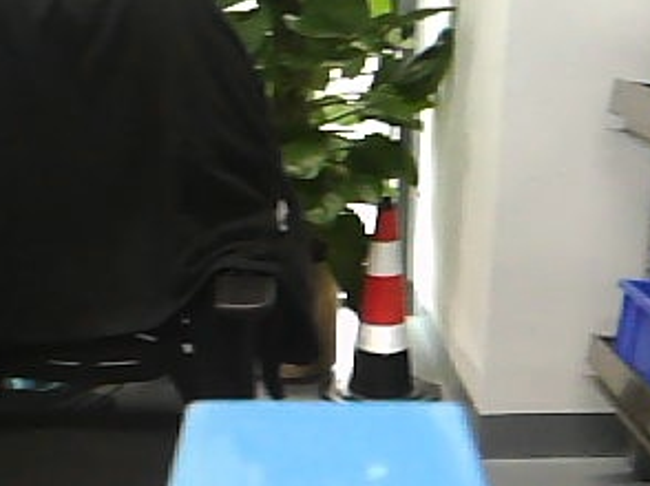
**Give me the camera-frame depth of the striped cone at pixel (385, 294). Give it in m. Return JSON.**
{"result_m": 2.682}

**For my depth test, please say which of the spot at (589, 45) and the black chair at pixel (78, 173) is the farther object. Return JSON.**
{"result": "spot at (589, 45)"}

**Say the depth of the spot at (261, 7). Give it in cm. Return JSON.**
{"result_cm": 267.8}

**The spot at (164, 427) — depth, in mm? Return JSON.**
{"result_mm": 1650}

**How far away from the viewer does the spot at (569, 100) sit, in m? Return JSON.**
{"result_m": 2.250}

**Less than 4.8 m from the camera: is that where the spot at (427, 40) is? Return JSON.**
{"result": true}

